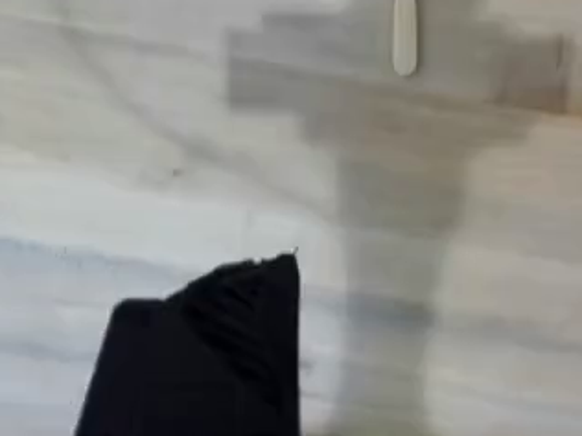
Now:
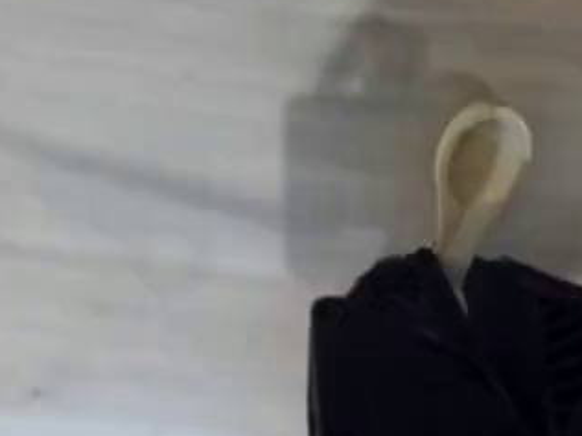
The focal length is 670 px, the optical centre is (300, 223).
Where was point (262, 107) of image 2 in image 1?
out of view
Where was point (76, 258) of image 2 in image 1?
[213, 58]
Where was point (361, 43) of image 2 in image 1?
out of view
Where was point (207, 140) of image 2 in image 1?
out of view
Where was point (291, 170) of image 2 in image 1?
out of view
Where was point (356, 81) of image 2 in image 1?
out of view
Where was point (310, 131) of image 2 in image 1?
out of view
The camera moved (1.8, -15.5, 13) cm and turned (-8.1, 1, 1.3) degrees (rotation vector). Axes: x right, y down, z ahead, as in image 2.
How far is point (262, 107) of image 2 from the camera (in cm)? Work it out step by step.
In image 1: out of view, so can't triangulate
Estimated depth ≈ 19.5 cm
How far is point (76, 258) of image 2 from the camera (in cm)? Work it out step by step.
In image 1: (213, 58)
Lens distortion: small
Without the rotation = (213, 58) rotated by (8.1, -1, -1.3) degrees = (192, -45)
Shift in y = -45 − 258 = -303 px
Pixels from centre = -45 − 223 = -268 px
Depth = (focal length × move down − pixels from centre × move ahead) / shift = (670 × (-15.5) − (-268) × 13) / (-303) = (-10385 − (-3484)) / (-303) = -6901 / (-303) = 22.8 cm
